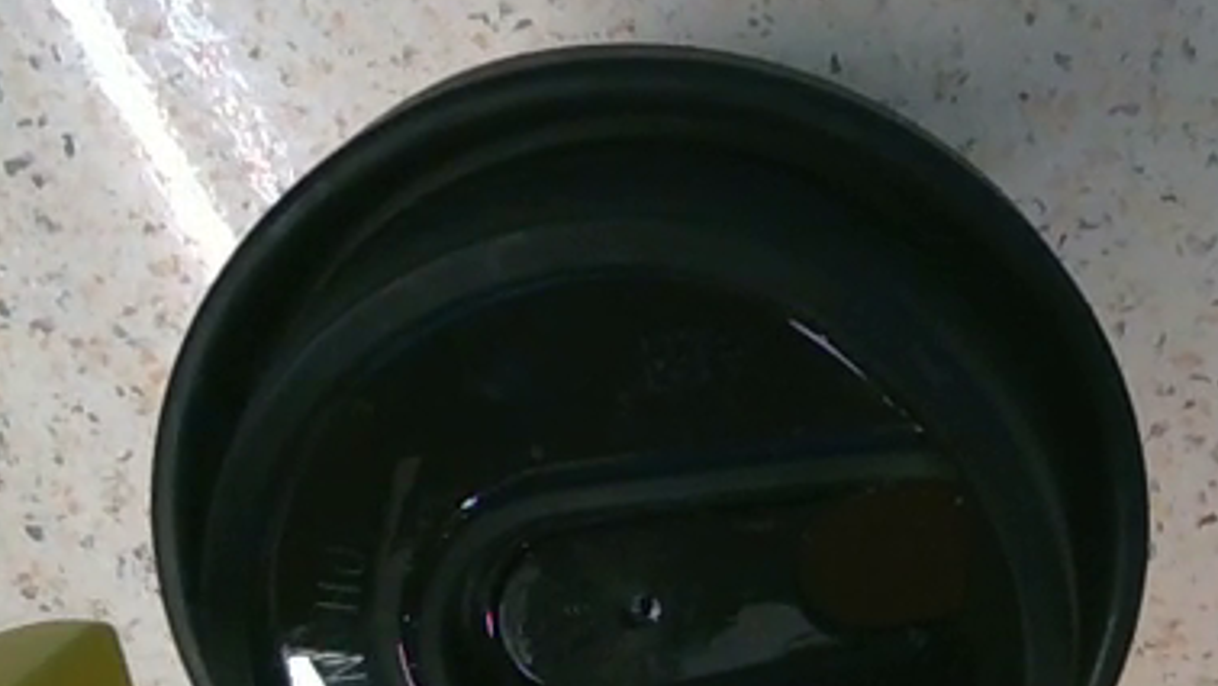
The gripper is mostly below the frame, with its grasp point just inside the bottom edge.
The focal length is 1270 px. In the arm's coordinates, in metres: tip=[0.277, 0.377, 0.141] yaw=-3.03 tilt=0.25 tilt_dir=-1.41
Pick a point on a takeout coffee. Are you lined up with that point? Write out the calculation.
Takeout coffee: pixel (649, 533)
Where the gripper would land: (710, 608)
Gap right in the image ≈ -0.004 m
Gap up in the image ≈ 0.007 m
Image right, in the arm's axes = (cos(yaw), sin(yaw)) = (cos(-3.03), sin(-3.03)) = (-0.994, -0.111)
Image up, in the arm's axes = (-sin(yaw), cos(yaw)) = (0.111, -0.994)
Move = gap right * image right + gap up * image up = -0.004 * (-0.994, -0.111) + 0.007 * (0.111, -0.994) = (0.005, -0.007) m
Target = tip + move = (0.277, 0.377) + (0.005, -0.007) = (0.282, 0.370) m
Length of the move = sqrt(0.005^2 + (-0.007)^2) = 0.009 m
Lined up (within 0.02 m)? 0.009 < 0.02, so yes
